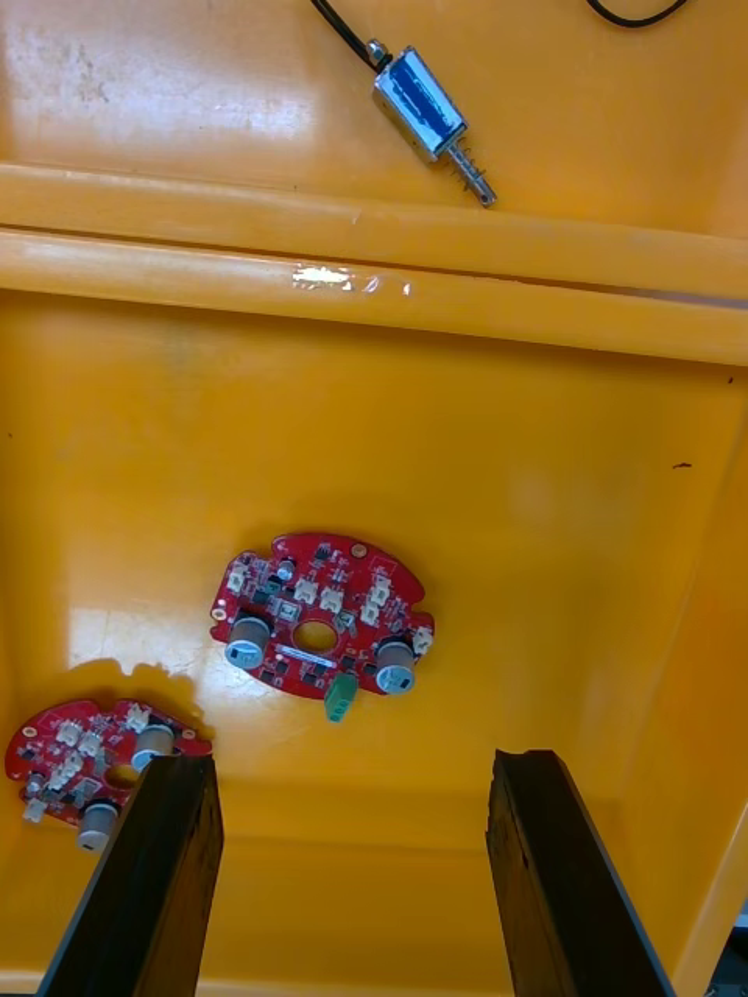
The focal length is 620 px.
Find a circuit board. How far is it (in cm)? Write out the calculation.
Location: (321, 612)
Edges: (228, 567), (414, 665)
Size in pixels = √((414 - 228)² + (665 - 567)²) = 210 px
True size ≈ 8.6 cm
Depth = focal length · true size / size in pixels = 620 · 8.6 / 210 = 25.4 cm
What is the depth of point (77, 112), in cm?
20.1
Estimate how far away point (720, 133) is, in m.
0.206
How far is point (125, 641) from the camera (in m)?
0.270
